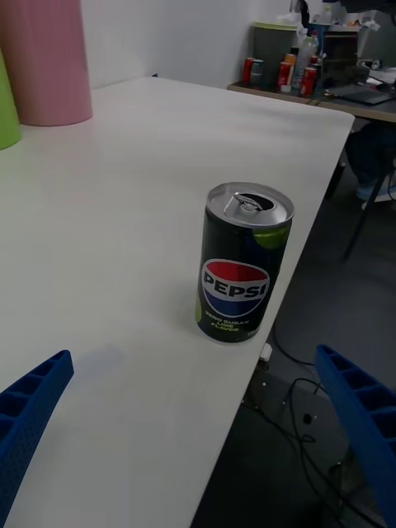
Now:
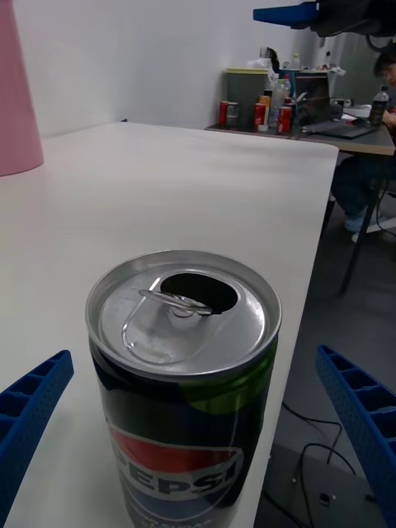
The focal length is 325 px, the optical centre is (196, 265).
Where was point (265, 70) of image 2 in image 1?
[293, 26]
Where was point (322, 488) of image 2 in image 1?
[307, 410]
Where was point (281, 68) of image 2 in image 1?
[311, 21]
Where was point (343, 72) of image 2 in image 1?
[377, 26]
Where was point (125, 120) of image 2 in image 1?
[156, 76]
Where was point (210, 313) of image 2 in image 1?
[261, 209]
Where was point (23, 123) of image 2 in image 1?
[80, 79]
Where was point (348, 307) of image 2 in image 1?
[349, 270]
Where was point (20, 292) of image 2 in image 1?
[105, 215]
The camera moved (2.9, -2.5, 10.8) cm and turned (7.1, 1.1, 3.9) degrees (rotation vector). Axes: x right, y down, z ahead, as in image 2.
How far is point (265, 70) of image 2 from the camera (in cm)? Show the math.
In image 1: (293, 26)
Lens distortion: small
Without the rotation = (293, 26) rotated by (-7.1, -1.1, -3.9) degrees = (265, 79)
Disparity in y = 79 - 70 = 9 px, too small to triangulate
Estimated depth ≈ 149.7 cm
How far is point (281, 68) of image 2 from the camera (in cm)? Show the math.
In image 1: (311, 21)
Lens distortion: small
Without the rotation = (311, 21) rotated by (-7.1, -1.1, -3.9) degrees = (281, 74)
Disparity in y = 74 - 68 = 6 px, too small to triangulate
Estimated depth ≈ 232.6 cm
